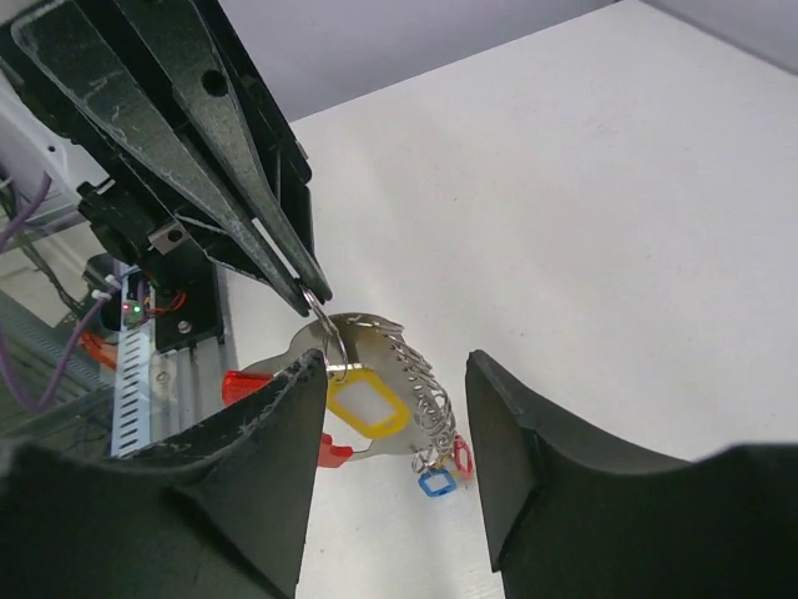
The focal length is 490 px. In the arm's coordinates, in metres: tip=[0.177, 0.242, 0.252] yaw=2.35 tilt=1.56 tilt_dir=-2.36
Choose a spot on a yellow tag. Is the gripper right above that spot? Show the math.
Yellow tag: at (362, 399)
Where the gripper would land: (464, 543)
Offset right in the picture ≈ -0.024 m
Offset up in the picture ≈ 0.014 m
Picture right, in the arm's axes = (cos(yaw), sin(yaw)) = (cos(2.35), sin(2.35)) = (-0.703, 0.711)
Picture up, in the arm's axes = (-sin(yaw), cos(yaw)) = (-0.711, -0.703)
Move = offset right × picture right + offset up × picture up = -0.024 × (-0.703, 0.711) + 0.014 × (-0.711, -0.703) = (0.007, -0.027) m
Target = tip + move = (0.177, 0.242) + (0.007, -0.027) = (0.184, 0.215) m
Length of the move = √(0.007² + (-0.027)²) = 0.028 m
Lined up (within 0.02 m)? 0.028 ≥ 0.02, so no
